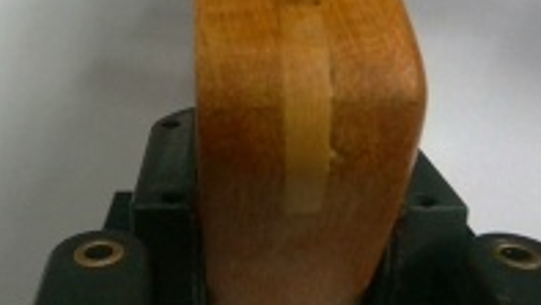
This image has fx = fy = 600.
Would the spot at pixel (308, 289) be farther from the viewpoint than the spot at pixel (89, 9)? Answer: nope
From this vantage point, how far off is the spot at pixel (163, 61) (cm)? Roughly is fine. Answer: 23
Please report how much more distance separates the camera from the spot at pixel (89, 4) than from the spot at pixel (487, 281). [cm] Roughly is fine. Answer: 16
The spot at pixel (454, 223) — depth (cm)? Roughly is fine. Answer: 8
